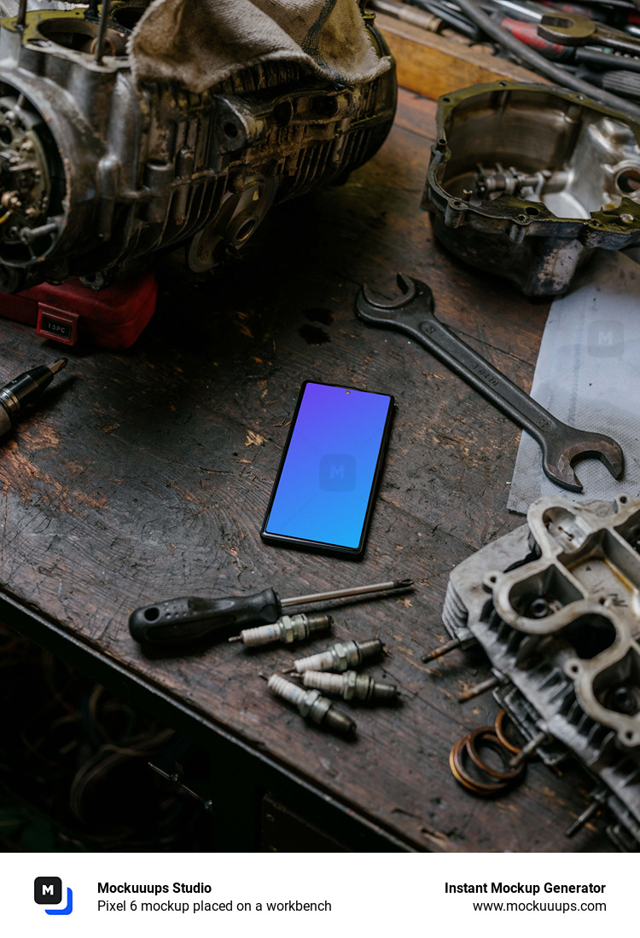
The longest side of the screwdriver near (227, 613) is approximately 0.204m.
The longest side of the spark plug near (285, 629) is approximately 0.076m.
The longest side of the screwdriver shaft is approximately 0.100m.
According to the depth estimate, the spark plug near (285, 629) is 0.880m from the camera.
